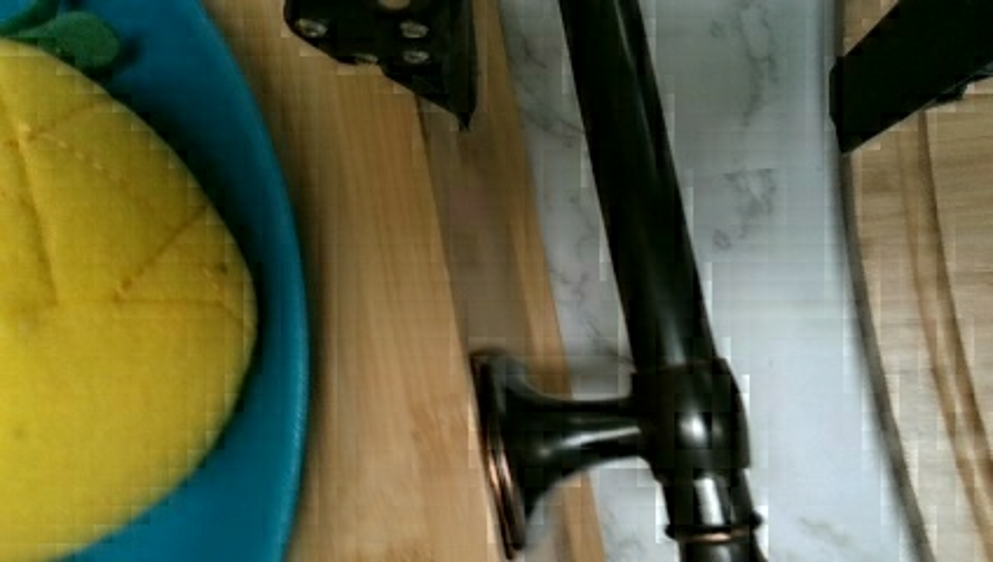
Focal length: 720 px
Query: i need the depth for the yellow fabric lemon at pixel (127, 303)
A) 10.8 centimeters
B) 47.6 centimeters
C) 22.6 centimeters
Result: A
